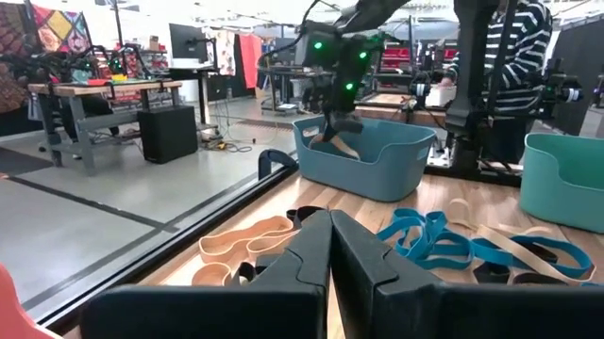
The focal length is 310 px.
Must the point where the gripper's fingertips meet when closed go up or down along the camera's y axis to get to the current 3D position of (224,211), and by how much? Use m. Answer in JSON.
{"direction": "down", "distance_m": 0.044}

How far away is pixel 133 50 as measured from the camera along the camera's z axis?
3349 mm

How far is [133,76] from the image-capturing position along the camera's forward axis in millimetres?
3410

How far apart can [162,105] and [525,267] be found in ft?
13.642

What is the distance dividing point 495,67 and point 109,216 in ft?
8.475

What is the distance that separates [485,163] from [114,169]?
11.820ft

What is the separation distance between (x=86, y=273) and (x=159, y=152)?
199.5cm

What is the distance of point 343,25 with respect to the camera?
50.0 centimetres

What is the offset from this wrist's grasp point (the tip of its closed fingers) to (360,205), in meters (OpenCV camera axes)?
(0.094, 0.042, 0.448)

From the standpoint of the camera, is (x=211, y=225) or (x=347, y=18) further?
(x=347, y=18)

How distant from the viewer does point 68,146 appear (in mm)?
3321

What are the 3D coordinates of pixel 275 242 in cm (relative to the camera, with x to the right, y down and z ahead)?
(-3.8, 9.3, 40.4)

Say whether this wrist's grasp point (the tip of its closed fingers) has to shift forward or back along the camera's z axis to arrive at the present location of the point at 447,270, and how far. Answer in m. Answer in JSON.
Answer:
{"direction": "forward", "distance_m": 0.272}

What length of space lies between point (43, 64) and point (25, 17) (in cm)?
117.7

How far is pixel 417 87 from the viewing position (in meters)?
1.593

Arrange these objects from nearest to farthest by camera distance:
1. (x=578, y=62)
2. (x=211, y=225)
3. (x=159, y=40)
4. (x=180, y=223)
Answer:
(x=211, y=225) < (x=180, y=223) < (x=578, y=62) < (x=159, y=40)

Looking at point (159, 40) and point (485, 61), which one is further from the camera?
point (159, 40)

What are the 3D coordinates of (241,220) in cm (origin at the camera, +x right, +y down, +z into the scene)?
(-10.1, 7.8, 49.1)

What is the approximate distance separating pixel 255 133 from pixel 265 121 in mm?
691

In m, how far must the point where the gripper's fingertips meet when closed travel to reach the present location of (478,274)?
0.328

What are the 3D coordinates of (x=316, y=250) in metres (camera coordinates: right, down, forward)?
(0.003, 0.019, 0.074)

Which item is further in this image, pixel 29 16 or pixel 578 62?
pixel 29 16

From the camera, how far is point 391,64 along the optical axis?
3.425m

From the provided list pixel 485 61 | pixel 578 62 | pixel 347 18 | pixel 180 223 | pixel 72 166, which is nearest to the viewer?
pixel 347 18

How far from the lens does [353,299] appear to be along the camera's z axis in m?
0.075

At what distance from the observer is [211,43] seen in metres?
3.926

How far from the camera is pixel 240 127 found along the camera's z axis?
5246 millimetres
